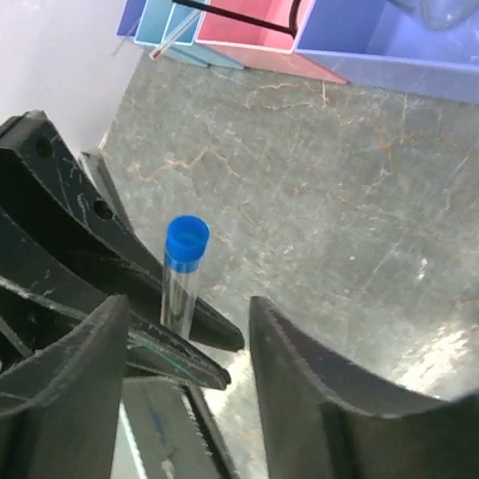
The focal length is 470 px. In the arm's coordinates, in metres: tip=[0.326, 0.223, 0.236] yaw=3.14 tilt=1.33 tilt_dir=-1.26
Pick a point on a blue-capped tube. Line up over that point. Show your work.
Blue-capped tube: pixel (188, 235)
Where the gripper would land: (477, 346)
Offset right in the image ≈ 0.013 m, ignoring height (the point only appears left of the landing spot because of the viewpoint)
Offset up in the image ≈ 0.018 m
Image right, in the arm's axes = (cos(yaw), sin(yaw)) = (cos(3.14), sin(3.14)) = (-1.000, 0.002)
Image up, in the arm's axes = (-sin(yaw), cos(yaw)) = (-0.002, -1.000)
Move = offset right × image right + offset up × image up = 0.013 × (-1.000, 0.002) + 0.018 × (-0.002, -1.000) = (-0.013, -0.018) m
New position = tip + move = (0.326, 0.223) + (-0.013, -0.018) = (0.313, 0.205) m
Distance to move = √((-0.013)² + (-0.018)²) = 0.022 m
Lined up before moving (within 0.02 m)? 0.022 ≥ 0.02, so no
